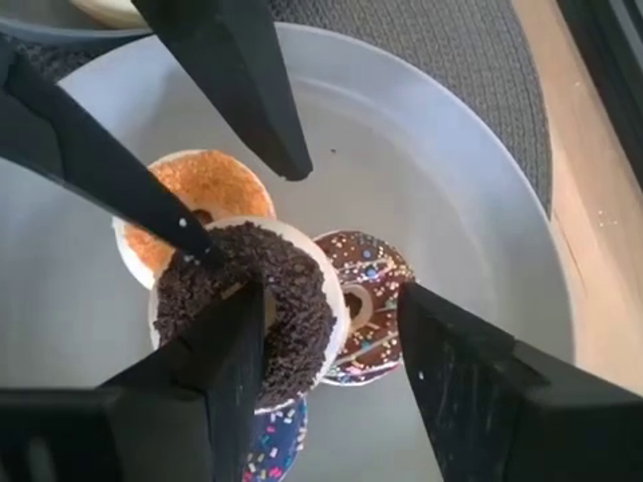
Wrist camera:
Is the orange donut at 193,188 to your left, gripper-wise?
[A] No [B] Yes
B
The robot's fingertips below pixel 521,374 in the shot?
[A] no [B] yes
A
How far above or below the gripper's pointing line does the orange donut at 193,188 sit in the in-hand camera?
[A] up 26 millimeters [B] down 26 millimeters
A
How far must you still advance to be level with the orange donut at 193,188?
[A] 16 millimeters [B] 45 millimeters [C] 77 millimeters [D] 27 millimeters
D
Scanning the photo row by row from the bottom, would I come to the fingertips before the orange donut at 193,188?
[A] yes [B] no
A
